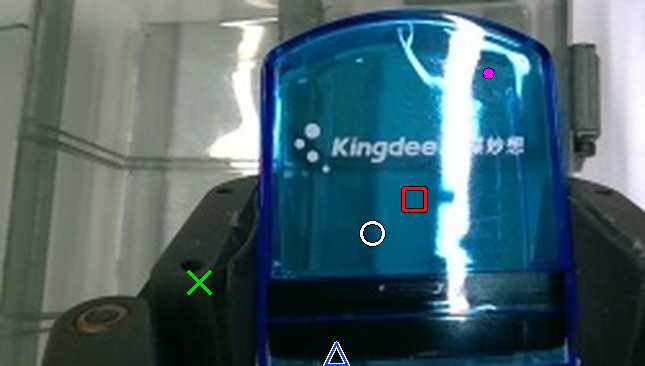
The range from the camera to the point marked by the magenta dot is 85 mm.
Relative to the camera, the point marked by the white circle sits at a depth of 82 mm.
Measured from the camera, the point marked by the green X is 68 mm away.
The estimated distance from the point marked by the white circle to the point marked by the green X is 27 mm.
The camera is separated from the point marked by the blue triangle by 79 mm.
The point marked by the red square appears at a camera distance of 83 mm.
